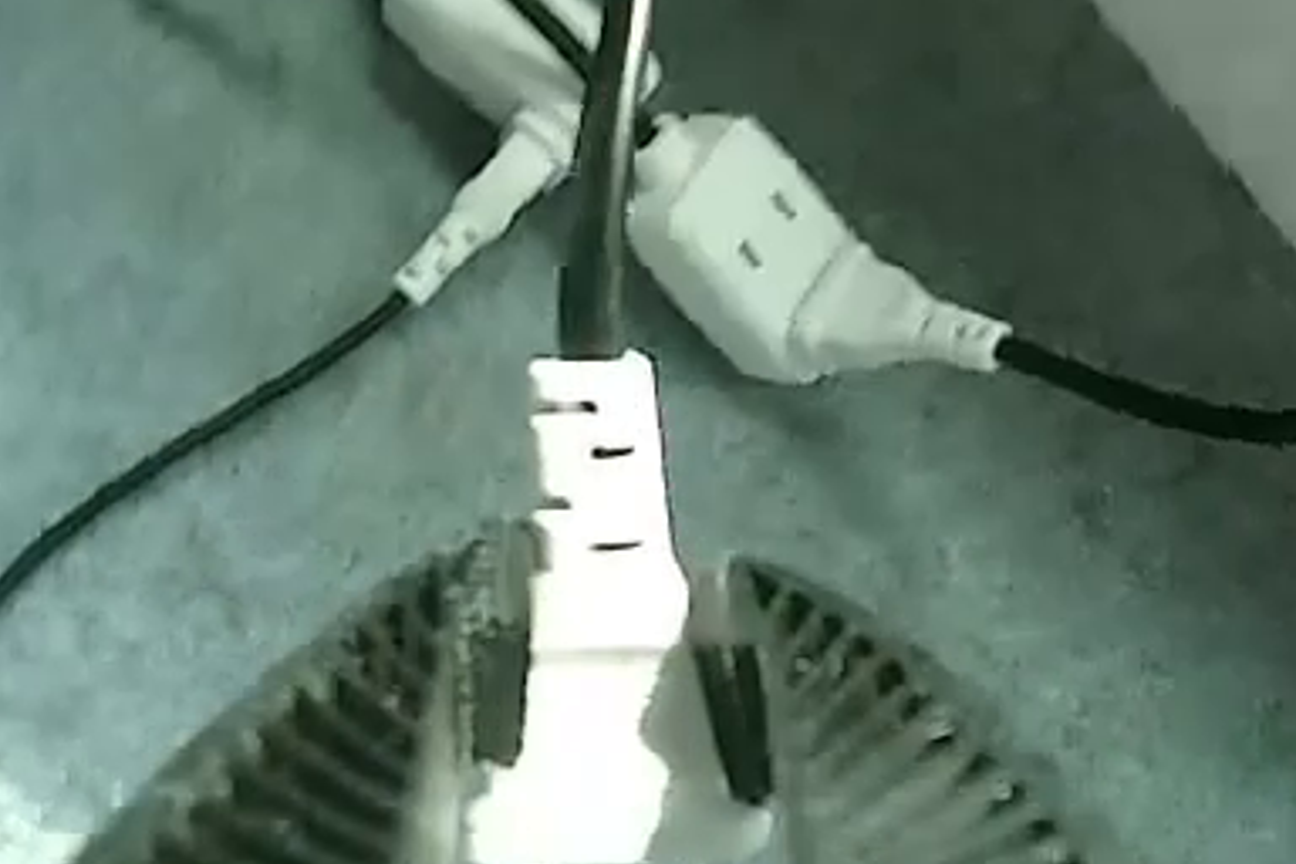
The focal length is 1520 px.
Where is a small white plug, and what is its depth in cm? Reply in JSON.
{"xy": [737, 234], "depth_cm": 27.8}
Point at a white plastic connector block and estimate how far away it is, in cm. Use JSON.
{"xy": [474, 45], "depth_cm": 27.0}
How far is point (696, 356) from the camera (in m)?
0.304
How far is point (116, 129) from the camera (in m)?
0.265
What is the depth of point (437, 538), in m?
0.275
